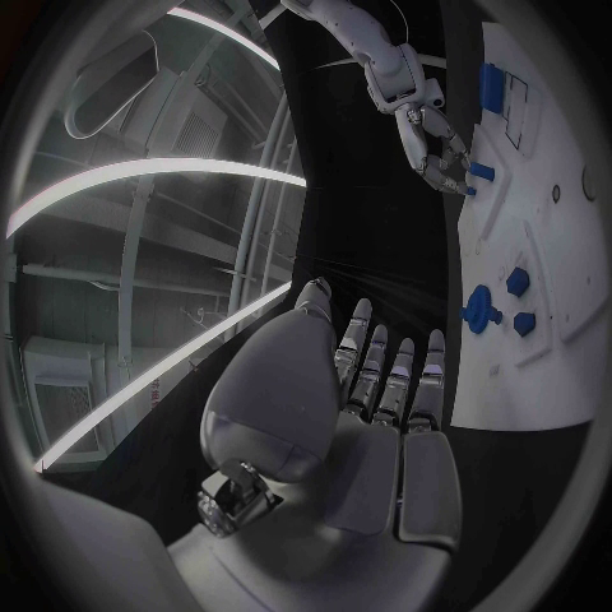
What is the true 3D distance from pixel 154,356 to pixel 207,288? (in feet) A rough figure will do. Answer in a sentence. Between pixel 154,356 and pixel 207,288, the distance is 4 ft.
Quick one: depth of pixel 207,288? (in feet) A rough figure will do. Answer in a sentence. Pixel 207,288 appears at a camera distance of 8 ft.
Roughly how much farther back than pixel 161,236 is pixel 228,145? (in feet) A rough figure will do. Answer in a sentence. The camera's distance to pixel 228,145 is greater than its distance to pixel 161,236 by 2 ft.
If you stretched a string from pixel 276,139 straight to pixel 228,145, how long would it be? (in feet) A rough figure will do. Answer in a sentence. The distance separating pixel 276,139 and pixel 228,145 is roughly 3 ft.
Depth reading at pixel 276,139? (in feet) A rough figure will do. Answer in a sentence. The z-distance from the camera to pixel 276,139 is 8 ft.
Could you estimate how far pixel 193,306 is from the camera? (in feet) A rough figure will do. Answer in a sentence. Looking through the camera, pixel 193,306 is about 7 ft away.
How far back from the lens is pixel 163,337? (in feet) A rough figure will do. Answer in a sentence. The distance between the lens and pixel 163,337 is 7 ft.
